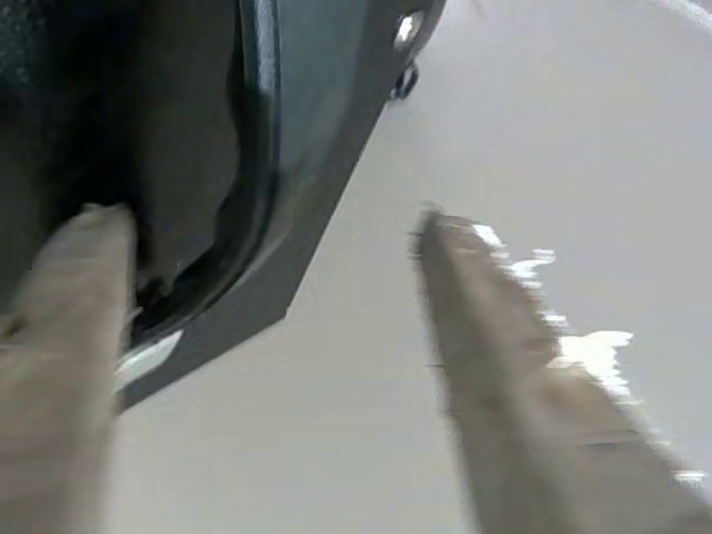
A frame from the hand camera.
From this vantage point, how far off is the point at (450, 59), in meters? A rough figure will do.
0.47 m.
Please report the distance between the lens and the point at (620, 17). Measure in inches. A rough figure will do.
Approximately 18 in.
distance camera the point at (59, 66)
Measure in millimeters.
Depth: 107 mm.
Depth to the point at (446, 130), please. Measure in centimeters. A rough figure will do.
Depth: 46 cm.
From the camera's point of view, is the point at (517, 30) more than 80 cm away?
nope
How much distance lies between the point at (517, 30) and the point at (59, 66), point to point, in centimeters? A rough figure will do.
Looks like 41 cm.
